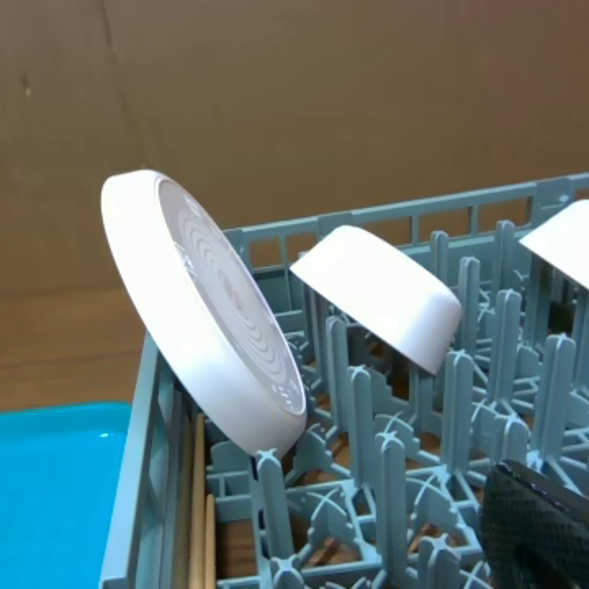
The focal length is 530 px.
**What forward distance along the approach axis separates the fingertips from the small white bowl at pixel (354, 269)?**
~22.1 centimetres

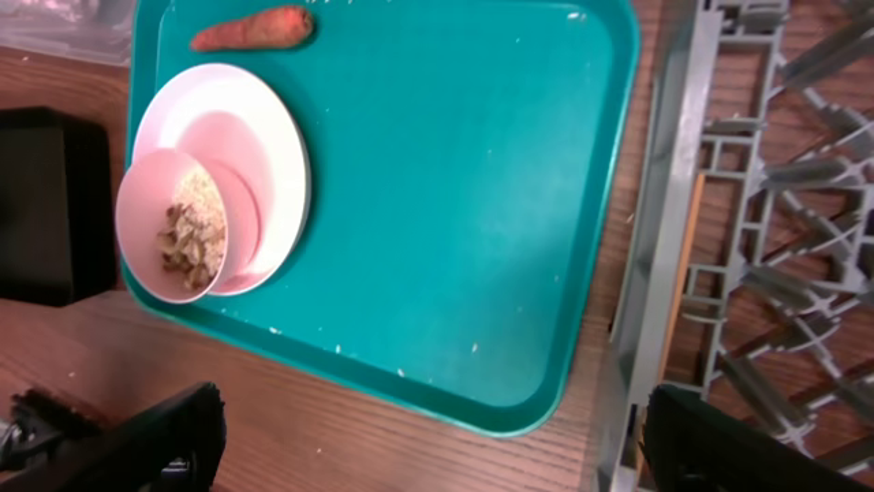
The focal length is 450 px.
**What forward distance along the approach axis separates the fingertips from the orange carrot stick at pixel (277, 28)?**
~28.3 centimetres

